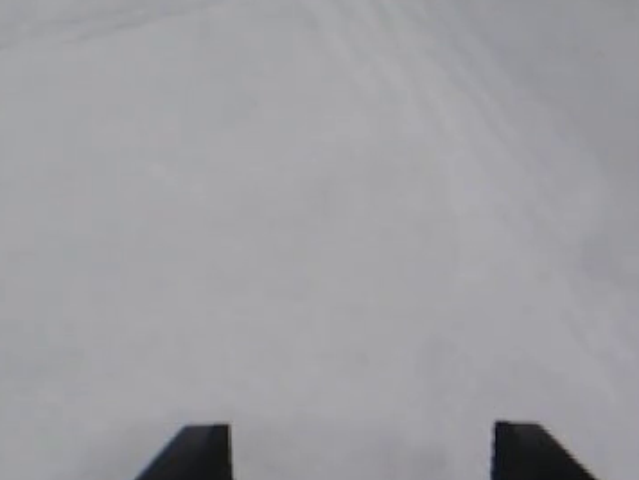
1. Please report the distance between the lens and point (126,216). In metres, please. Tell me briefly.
Point (126,216) appears at a camera distance of 0.252 metres.
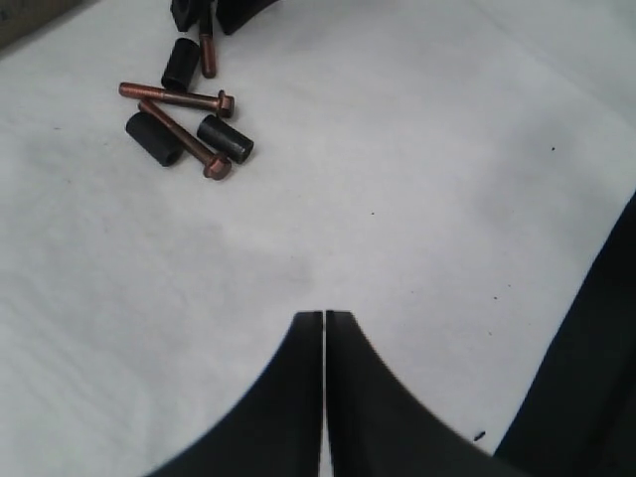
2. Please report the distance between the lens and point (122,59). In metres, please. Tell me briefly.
Point (122,59) appears at a camera distance of 0.338 metres.
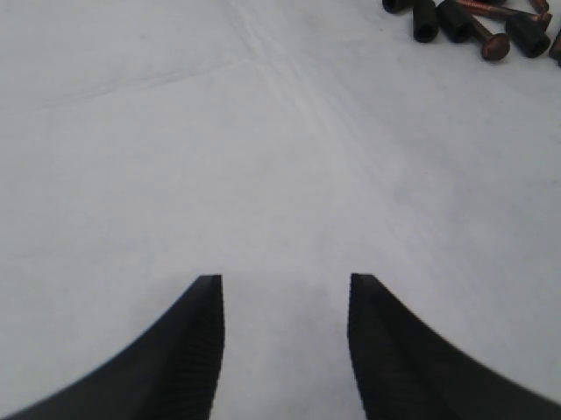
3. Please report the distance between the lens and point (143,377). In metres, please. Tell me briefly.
Point (143,377) appears at a camera distance of 0.070 metres.
